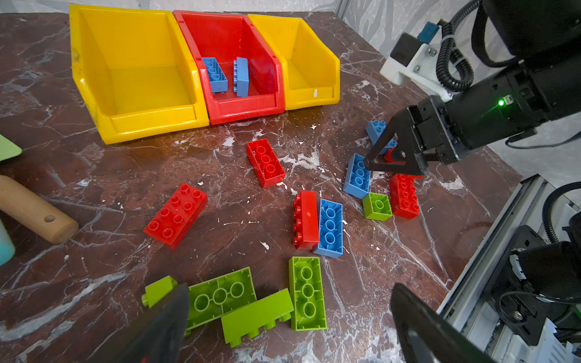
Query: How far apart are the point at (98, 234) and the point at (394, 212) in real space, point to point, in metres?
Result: 0.378
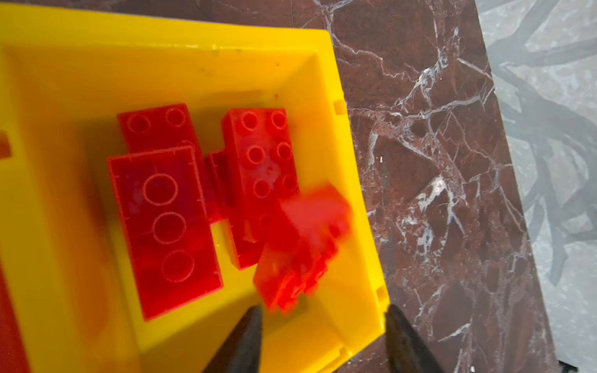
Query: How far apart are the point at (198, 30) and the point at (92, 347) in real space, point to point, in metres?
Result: 0.100
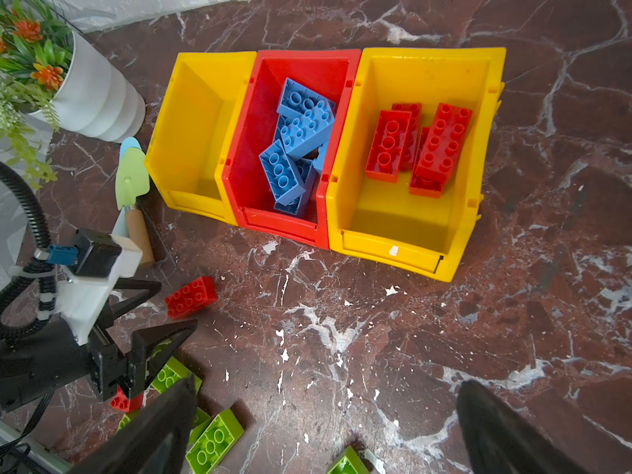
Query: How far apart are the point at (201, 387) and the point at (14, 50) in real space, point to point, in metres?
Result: 0.463
